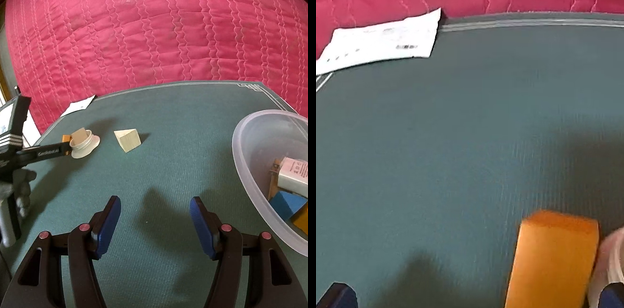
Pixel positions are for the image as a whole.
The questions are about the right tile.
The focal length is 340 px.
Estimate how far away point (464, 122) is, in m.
0.223
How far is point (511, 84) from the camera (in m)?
0.249
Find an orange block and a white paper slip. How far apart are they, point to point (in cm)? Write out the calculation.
Orange block: pixel (552, 273), depth ≈ 12.2 cm
White paper slip: pixel (379, 48), depth ≈ 32.4 cm
Offset across the image ≈ 22.6 cm
Depth offset = 32.4 - 12.2 = 20.2 cm
Distance = √(offset across the image² + depth offset²) = √(22.6² + 20.2²) = 30.3 cm
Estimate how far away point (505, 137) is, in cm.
20.8
